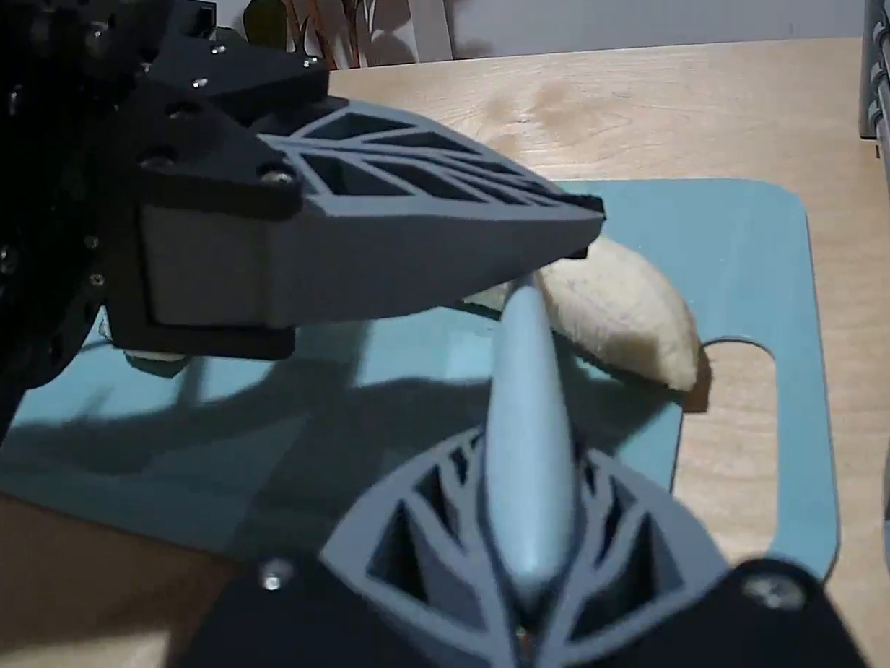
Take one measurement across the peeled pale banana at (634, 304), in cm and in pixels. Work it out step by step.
Real size ≈ 2.7 cm
Endpoints: (594, 359), (659, 271)
Apparent size = √((659 - 594)² + (359 - 271)²) = 109 px
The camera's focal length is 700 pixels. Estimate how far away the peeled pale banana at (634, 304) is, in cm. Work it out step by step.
Distance from the camera = focal length × real size / apparent size = 700 × 2.7 / 109 = 17.3 cm
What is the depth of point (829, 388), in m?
0.164
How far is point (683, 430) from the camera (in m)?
0.157
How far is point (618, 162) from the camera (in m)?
0.309
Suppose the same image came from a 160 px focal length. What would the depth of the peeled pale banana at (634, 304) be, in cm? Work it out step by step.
Distance from the camera = focal length × real size / apparent size = 160 × 2.7 / 109 = 4.0 cm
